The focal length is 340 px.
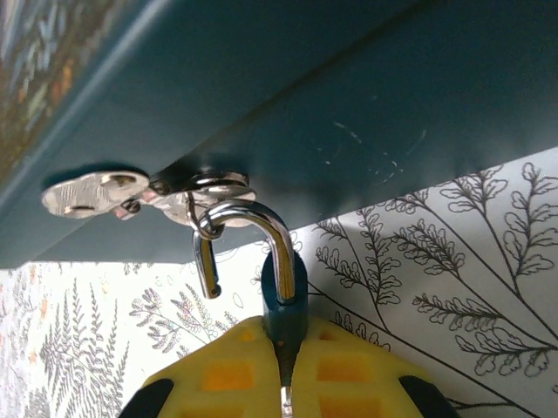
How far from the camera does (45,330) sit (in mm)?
268

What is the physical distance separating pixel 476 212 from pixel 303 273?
41 mm

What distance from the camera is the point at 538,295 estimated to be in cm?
6.5

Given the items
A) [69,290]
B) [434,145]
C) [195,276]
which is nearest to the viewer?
[434,145]

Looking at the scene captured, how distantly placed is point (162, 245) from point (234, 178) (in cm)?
5.5

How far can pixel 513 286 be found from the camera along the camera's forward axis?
68mm

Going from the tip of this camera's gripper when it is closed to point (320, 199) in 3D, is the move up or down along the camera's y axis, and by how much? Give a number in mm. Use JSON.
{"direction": "up", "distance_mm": 38}

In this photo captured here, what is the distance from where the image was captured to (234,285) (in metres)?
0.12

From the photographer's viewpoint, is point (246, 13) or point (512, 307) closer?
point (246, 13)

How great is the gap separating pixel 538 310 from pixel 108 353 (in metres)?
0.20

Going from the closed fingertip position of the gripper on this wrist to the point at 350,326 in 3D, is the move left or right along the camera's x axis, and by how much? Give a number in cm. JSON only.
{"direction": "right", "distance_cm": 1.7}

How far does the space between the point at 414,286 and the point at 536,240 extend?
0.03m

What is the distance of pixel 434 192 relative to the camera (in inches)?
3.20

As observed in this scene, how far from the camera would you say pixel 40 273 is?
0.986 feet

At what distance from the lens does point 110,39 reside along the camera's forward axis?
0.04 m

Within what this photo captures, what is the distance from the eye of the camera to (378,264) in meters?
0.09

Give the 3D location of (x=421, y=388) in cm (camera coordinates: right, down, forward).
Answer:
(2.5, 3.2, 5.9)

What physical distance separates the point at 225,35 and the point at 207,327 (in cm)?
11.9

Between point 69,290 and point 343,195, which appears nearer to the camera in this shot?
point 343,195

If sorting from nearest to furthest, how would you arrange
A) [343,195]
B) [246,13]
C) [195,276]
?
[246,13]
[343,195]
[195,276]

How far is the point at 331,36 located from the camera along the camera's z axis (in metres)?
0.04

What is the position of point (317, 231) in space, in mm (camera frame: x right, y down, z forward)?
(11, 7, 103)

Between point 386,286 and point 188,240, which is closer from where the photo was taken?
point 386,286

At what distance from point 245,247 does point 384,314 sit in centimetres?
5.6

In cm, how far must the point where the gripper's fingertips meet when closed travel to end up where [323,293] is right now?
1.6

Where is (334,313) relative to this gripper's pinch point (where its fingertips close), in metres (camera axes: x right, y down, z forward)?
(0.014, -0.006, 0.002)

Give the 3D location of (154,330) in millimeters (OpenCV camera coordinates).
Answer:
(-59, 57, 158)
